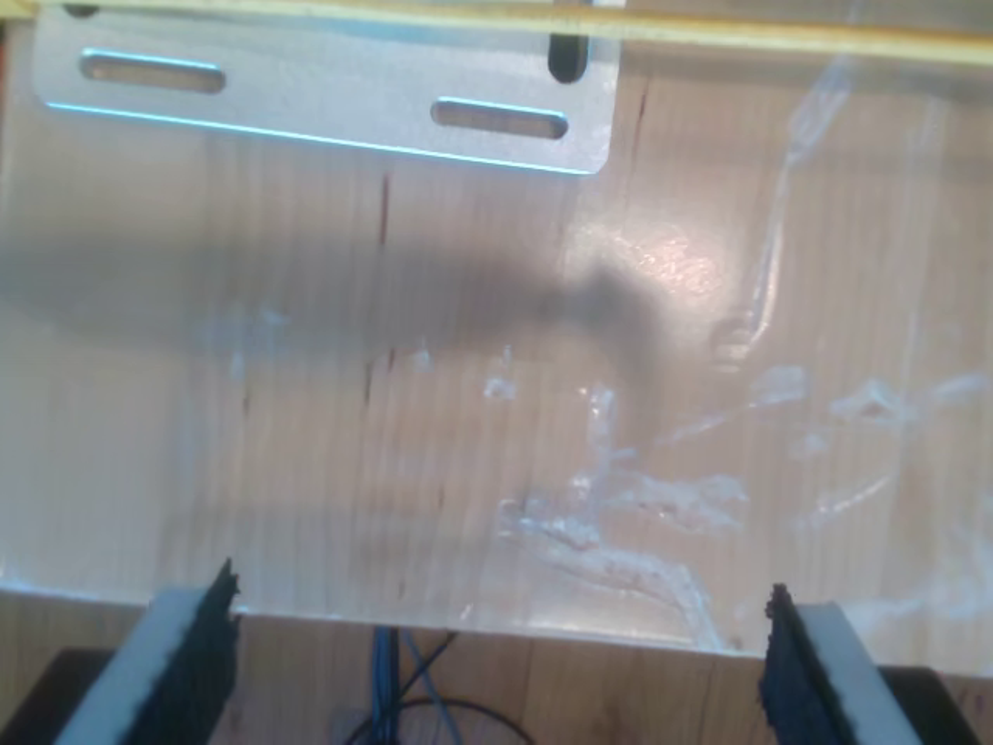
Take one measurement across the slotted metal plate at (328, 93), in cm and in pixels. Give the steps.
Actual size: about 12.5 cm
Edge pixels: (32, 50), (612, 109)
Size in the image = sqrt((612 - 32)^2 + (109 - 50)^2) = 583 px
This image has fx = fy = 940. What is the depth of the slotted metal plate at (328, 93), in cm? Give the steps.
Depth = focal length * actual size / size in the image = 940 * 12.5 / 583 = 20.2 cm
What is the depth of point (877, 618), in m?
0.24
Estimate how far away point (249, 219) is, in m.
0.21
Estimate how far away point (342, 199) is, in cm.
21.3
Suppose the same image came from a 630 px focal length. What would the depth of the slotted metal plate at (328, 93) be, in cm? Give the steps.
Depth = focal length * actual size / size in the image = 630 * 12.5 / 583 = 13.5 cm
